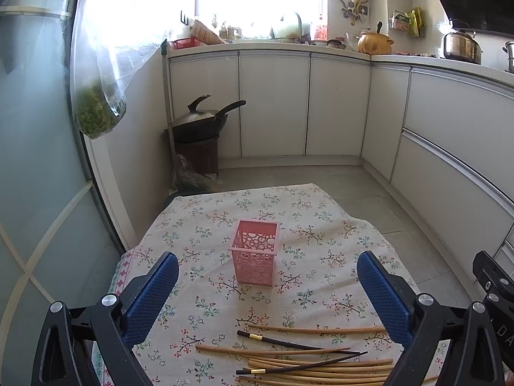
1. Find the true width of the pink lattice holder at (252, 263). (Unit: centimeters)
7.3 cm
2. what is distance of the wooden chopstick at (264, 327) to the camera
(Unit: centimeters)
30.3 cm
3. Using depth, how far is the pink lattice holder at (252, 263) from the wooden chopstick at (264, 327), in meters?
0.110 m
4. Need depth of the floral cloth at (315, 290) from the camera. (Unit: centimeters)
36.5 cm
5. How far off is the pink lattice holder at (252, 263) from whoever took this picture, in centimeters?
34.7 cm
